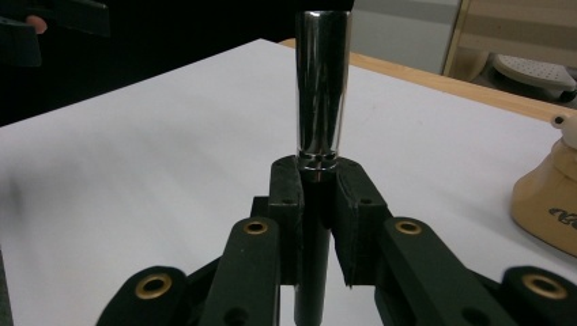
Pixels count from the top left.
the point at (391, 120) or the point at (110, 295) nearer camera: the point at (110, 295)
estimated depth of the point at (233, 87): 46.8 cm
est. distance the point at (331, 268) to the point at (233, 87): 34.0 cm
distance between the point at (44, 303) and the point at (354, 254): 25.0 cm
the point at (331, 268) distance from viewpoint: 21.9 cm
the point at (354, 254) z-depth: 7.6 cm
